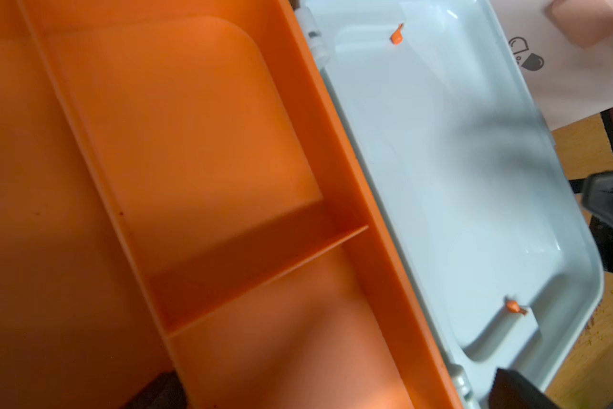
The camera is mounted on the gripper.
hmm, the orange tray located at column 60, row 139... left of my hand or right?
left
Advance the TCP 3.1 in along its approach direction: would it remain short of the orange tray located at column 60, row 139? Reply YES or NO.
NO
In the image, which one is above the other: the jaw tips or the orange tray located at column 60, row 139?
the orange tray located at column 60, row 139
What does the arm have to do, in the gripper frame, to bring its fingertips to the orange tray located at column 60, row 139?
left: 3.4 in / up: 2.3 in / forward: 1.5 in
